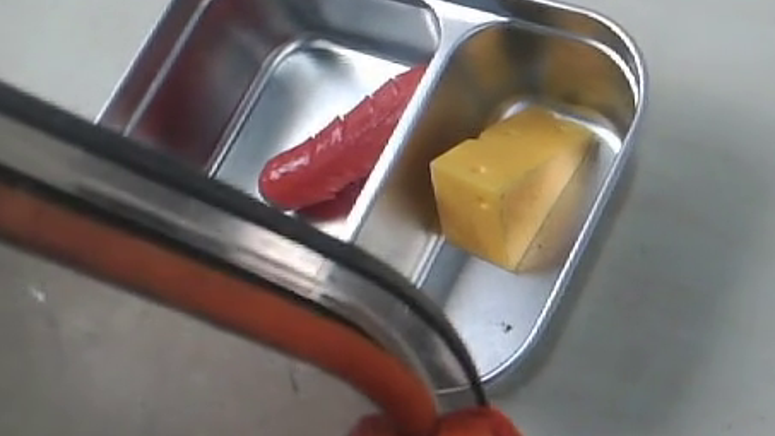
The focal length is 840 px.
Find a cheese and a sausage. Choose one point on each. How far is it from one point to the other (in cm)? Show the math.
Cheese: at (508, 185), depth ≈ 30.8 cm
Sausage: at (337, 154), depth ≈ 35.7 cm
Gap in the image plane ≈ 7.0 cm
Depth gap = 35.7 − 30.8 = 4.9 cm
Total distance = √(gap in the image plane² + depth gap²) = √(7.0² + 4.9²) = 8.5 cm
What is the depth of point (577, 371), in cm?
31.7
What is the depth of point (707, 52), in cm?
34.2
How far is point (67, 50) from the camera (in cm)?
47.7
